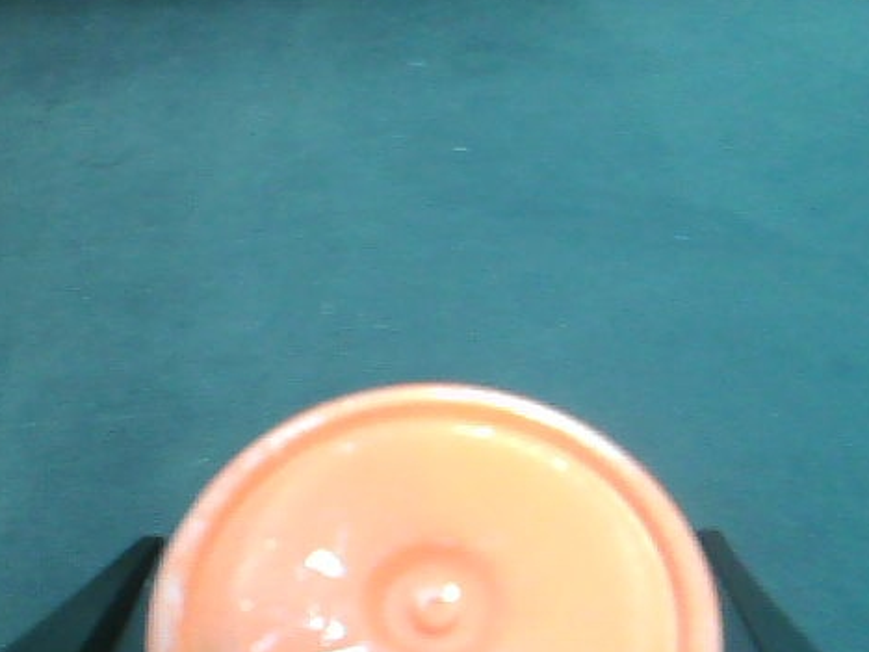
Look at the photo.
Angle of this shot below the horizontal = 48 degrees
